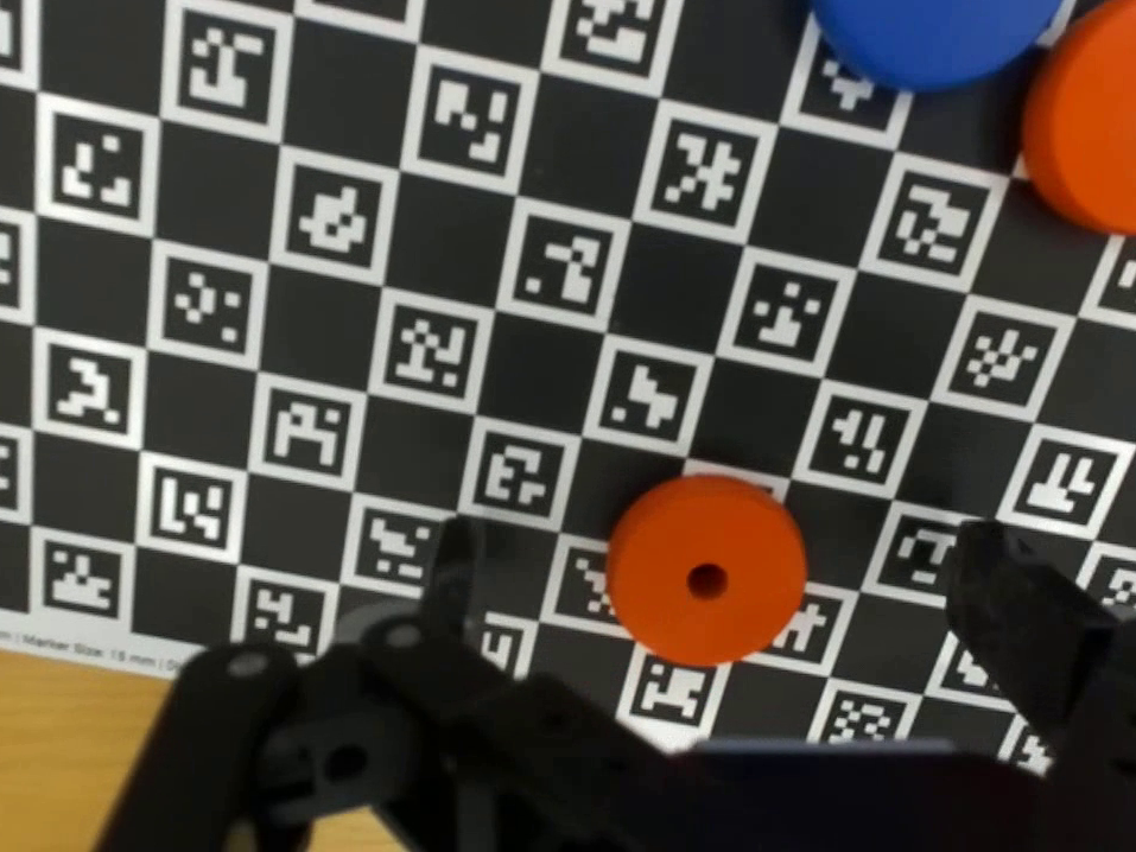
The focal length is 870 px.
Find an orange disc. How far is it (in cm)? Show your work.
Position in the image: (706, 622)
Edge pixels: (605, 571), (807, 571)
Size in the image = 807 - 605 = 202 px
Real size ≈ 3.6 cm
Distance from the camera = focal length · real size / size in the image = 870 · 3.6 / 202 = 15.5 cm
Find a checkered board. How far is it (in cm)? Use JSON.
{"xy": [457, 248], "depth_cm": 15.0}
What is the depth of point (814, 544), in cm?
16.7
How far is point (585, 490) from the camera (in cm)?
16.4
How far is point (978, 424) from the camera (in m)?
0.158
